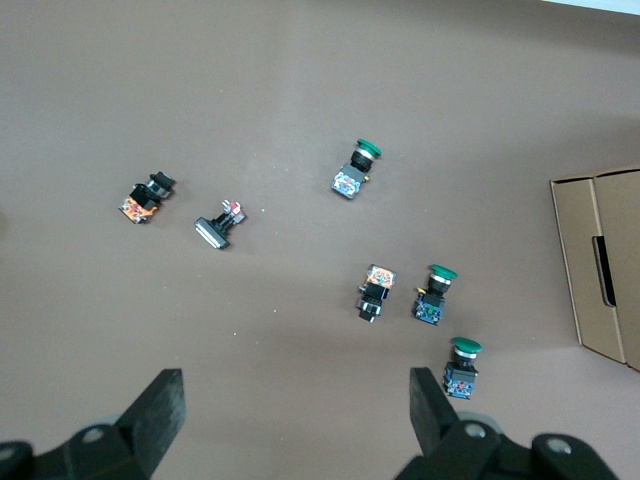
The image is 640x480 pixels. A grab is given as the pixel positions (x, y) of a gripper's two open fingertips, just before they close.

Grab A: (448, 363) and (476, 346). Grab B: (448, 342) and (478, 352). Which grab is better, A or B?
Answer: B

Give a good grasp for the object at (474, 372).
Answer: [[440, 361], [479, 370]]

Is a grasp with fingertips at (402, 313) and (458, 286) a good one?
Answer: Yes

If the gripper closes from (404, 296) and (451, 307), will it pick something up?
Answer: Yes

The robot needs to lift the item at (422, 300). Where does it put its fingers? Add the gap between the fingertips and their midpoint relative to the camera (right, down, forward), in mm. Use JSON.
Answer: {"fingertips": [[413, 285], [450, 299]], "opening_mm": 57, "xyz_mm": [155, 72, 546]}

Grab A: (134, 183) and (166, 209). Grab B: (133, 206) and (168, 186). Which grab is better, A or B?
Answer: A

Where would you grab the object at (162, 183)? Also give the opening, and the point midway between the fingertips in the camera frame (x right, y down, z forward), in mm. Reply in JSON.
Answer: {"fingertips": [[128, 182], [169, 214]], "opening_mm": 75, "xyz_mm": [-245, -61, 544]}

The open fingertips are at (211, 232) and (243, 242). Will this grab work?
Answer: No

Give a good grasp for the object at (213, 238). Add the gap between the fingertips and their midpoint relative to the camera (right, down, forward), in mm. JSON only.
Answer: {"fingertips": [[194, 233], [252, 216]], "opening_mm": 86, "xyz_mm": [-139, -23, 544]}

